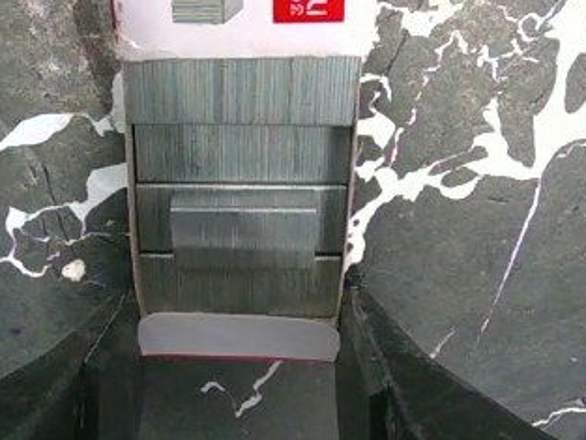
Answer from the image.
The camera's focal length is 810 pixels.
Query: Point 182,362 to point 285,279, how far?
[a] 0.020 m
[b] 0.033 m
Result: [b] 0.033 m
Query: From this vantage point, how far off is point 182,362?
[a] 0.093 m
[b] 0.270 m
[c] 0.158 m
Result: [c] 0.158 m
Query: camera to point 176,75 distance pls
[a] 0.067 m
[b] 0.209 m
[c] 0.038 m
[d] 0.119 m
Result: [d] 0.119 m
Query: Quick one: depth of point 480,405?
[a] 0.043 m
[b] 0.091 m
[c] 0.063 m
Result: [b] 0.091 m
Query: 0.26 m — is point 506,296 closer than that to the camera?
[a] Yes
[b] No
Result: [a] Yes
Query: Can you measure point 42,311 to point 176,75?
[a] 0.162 m
[b] 0.059 m
[c] 0.098 m
[d] 0.036 m
Result: [b] 0.059 m
